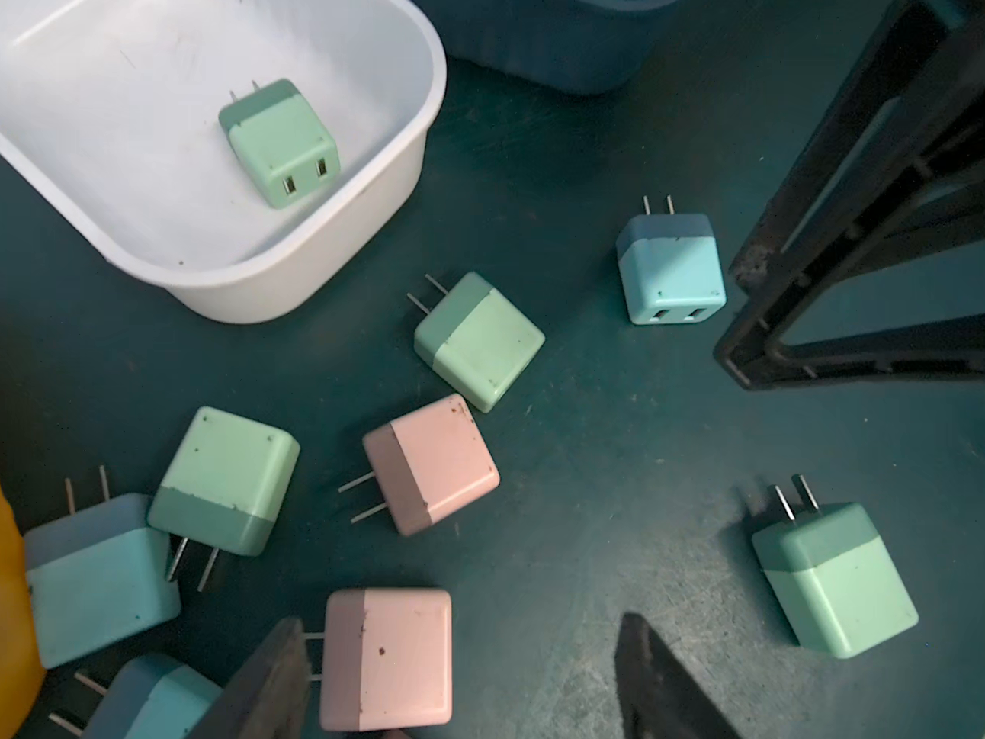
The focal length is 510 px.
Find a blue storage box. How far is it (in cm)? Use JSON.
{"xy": [530, 43], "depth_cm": 27.0}
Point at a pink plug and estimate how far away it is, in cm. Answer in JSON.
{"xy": [383, 657], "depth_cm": 17.8}
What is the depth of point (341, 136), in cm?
26.9
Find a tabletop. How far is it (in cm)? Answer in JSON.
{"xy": [610, 470], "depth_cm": 22.7}
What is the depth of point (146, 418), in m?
0.220
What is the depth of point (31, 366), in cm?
22.2
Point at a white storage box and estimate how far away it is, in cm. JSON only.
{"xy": [290, 297], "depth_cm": 21.9}
